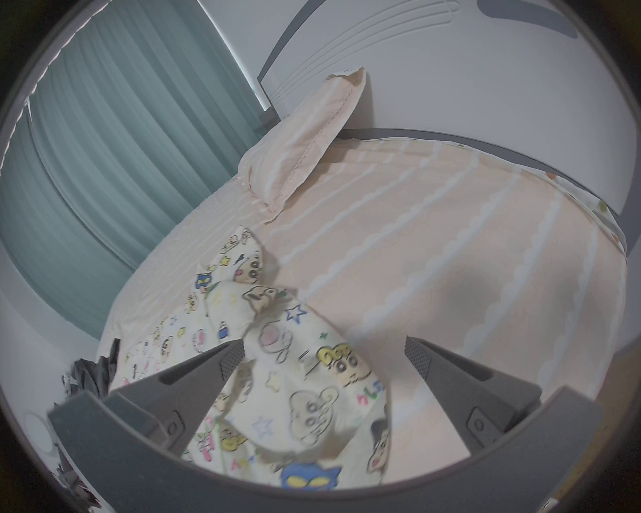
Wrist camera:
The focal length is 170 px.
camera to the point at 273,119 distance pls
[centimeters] 95.4 cm
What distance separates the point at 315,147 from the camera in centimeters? 36.2 cm
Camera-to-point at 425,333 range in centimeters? 13.0 cm
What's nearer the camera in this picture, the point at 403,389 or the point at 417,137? the point at 403,389
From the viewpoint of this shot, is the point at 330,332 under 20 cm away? yes
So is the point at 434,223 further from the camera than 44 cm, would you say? no
